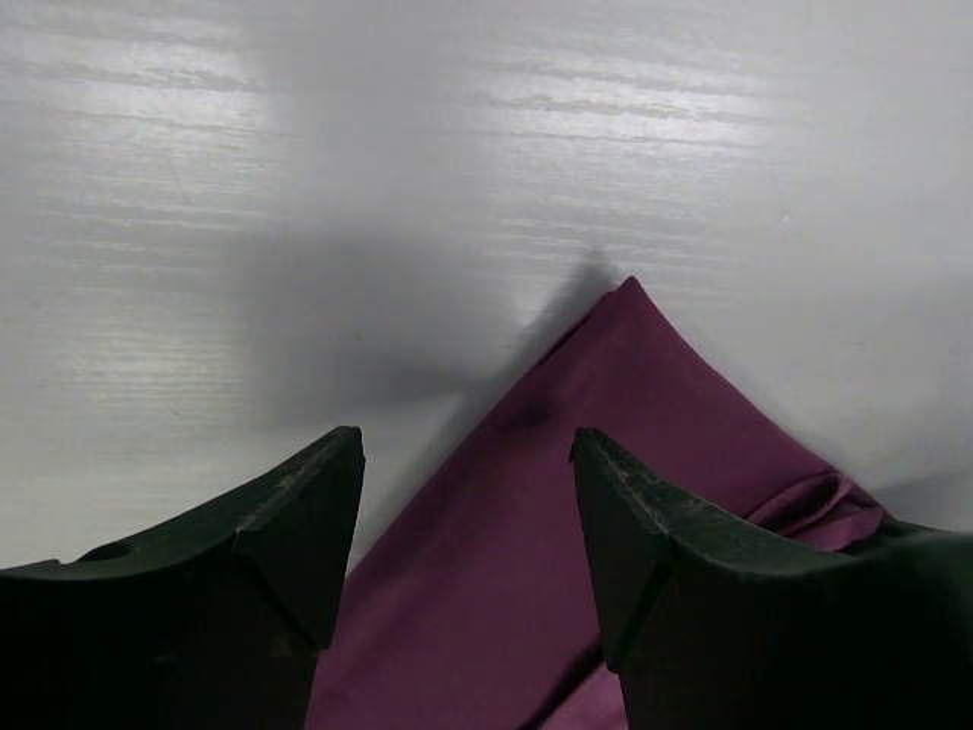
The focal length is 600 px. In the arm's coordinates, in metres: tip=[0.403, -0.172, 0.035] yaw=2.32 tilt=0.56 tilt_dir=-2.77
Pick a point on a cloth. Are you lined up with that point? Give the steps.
Cloth: at (467, 624)
Where the gripper would land: (454, 407)
Gap right in the image ≈ 0.002 m
Gap up in the image ≈ -0.081 m
Image right, in the arm's axes = (cos(yaw), sin(yaw)) = (cos(2.32), sin(2.32)) = (-0.681, 0.732)
Image up, in the arm's axes = (-sin(yaw), cos(yaw)) = (-0.732, -0.681)
Move = gap right · image right + gap up · image up = 0.002 · (-0.681, 0.732) + (-0.081) · (-0.732, -0.681) = (0.058, 0.057) m
New position = tip + move = (0.403, -0.172) + (0.058, 0.057) = (0.461, -0.115) m
Length of the move = √(0.058² + 0.057²) = 0.081 m
Lined up (within 0.02 m)? 0.081 ≥ 0.02, so no
